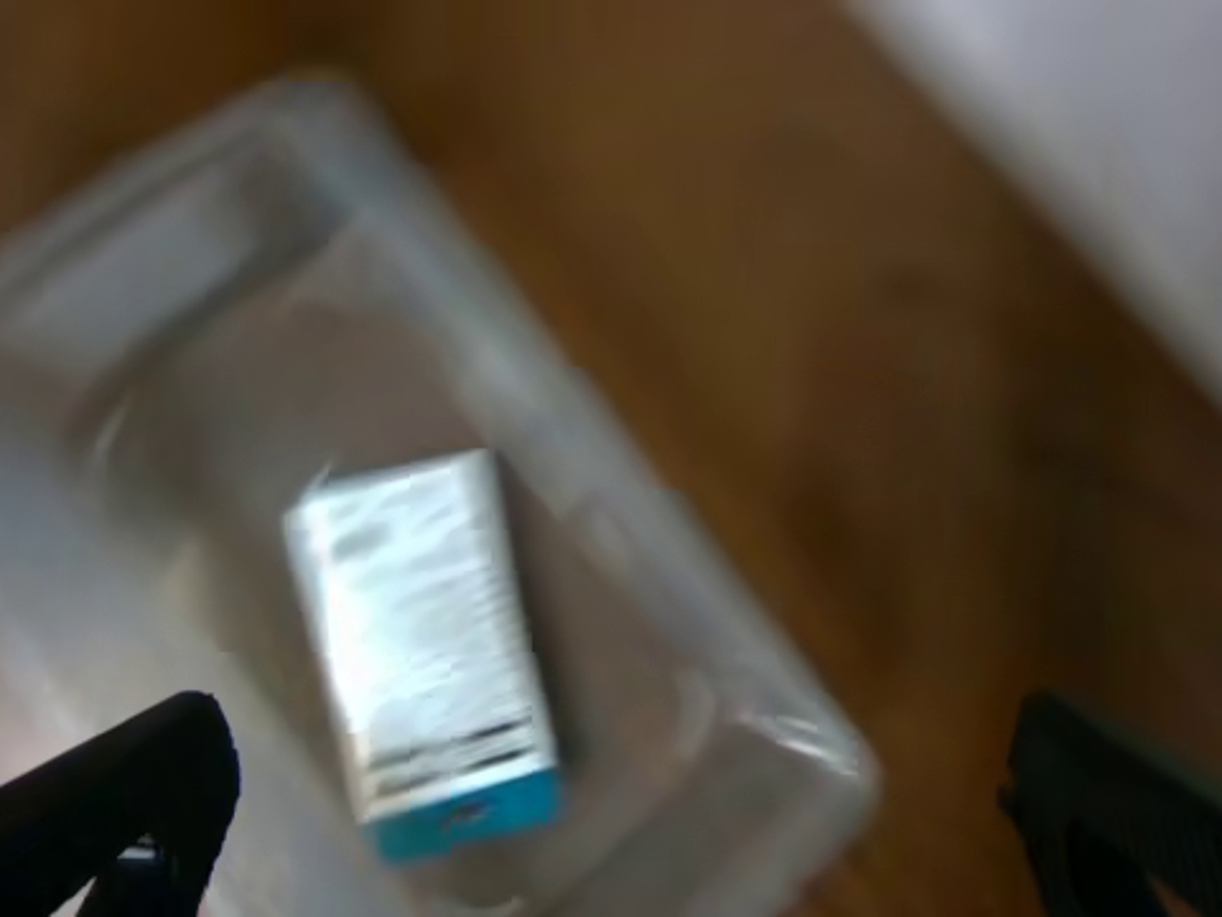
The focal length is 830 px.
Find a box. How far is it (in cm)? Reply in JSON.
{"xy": [423, 648], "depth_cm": 33.1}
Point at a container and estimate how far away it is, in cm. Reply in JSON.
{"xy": [54, 255], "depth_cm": 26.7}
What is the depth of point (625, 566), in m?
0.373
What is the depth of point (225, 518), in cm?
35.5
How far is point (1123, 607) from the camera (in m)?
0.398
